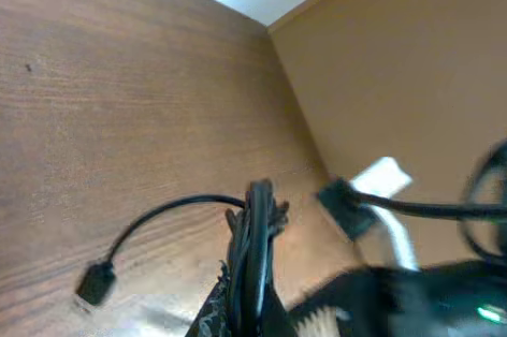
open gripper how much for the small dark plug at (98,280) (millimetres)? 25 mm
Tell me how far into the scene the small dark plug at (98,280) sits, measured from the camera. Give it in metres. About 0.31 m.
